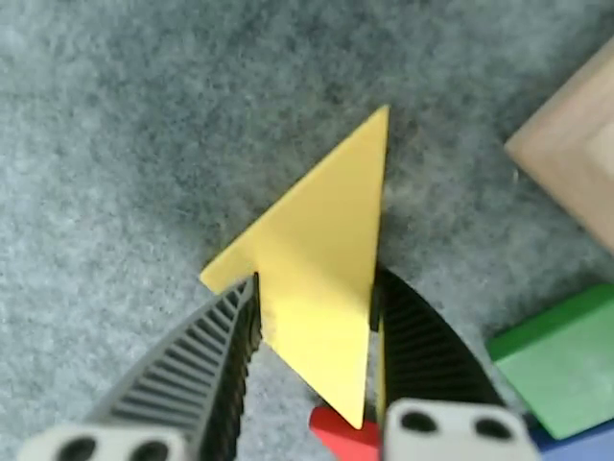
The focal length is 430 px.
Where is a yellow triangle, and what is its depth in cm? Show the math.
Pixel: (310, 249)
Edges: (220, 254), (375, 267)
Size in pixels = √((375 - 220)² + (267 - 254)²) = 156 px
Physical size ≈ 4.5 cm
Depth = focal length · physical size / size in pixels = 430 · 4.5 / 156 = 12.4 cm
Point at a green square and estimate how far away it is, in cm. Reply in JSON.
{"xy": [554, 357], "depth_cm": 11.6}
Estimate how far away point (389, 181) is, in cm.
11.7
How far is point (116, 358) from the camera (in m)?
0.152
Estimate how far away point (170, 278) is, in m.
0.137
